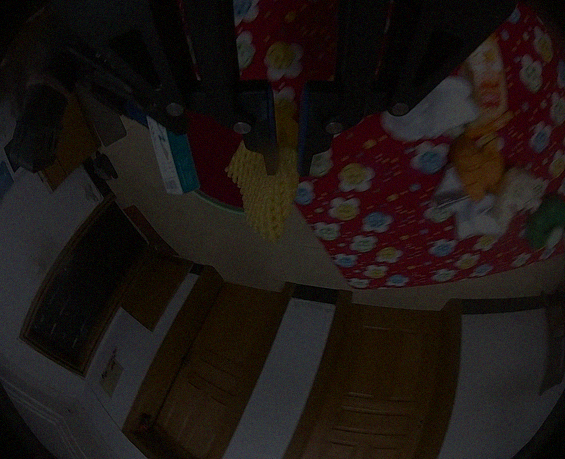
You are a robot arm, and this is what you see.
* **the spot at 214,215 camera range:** 55.6 inches.
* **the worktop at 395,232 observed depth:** 10.5 inches.
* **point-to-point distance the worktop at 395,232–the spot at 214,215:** 51.5 inches.
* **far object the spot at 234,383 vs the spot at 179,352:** The spot at 179,352.
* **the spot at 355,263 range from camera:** 13.5 inches.
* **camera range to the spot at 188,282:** 79.0 inches.
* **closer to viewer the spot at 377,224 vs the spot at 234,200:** The spot at 377,224.
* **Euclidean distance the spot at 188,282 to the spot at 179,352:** 28.7 inches.
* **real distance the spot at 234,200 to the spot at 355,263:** 9.9 inches.
